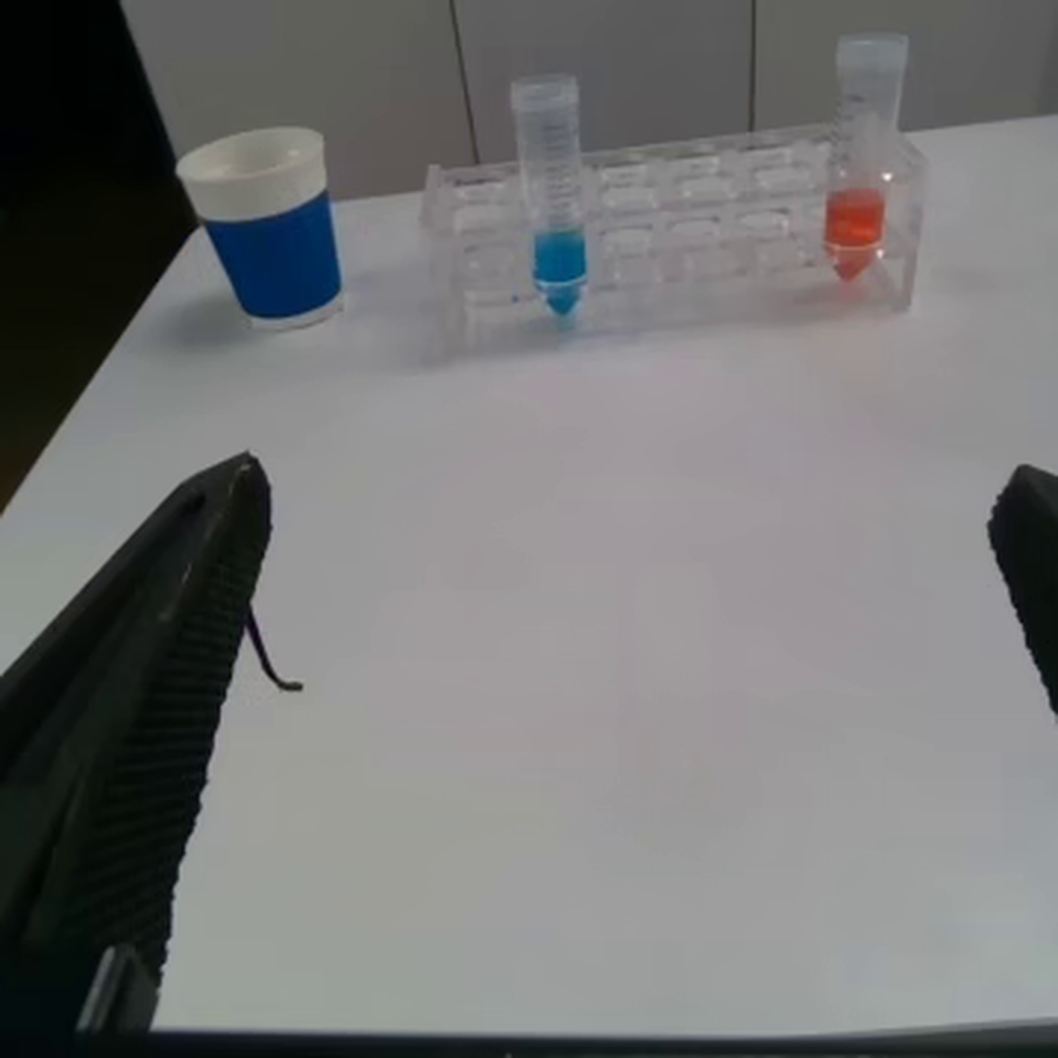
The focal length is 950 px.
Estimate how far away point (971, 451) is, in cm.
38.4
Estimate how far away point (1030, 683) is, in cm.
29.7
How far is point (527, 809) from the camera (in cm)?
28.5
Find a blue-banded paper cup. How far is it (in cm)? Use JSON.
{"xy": [254, 177], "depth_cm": 47.1}
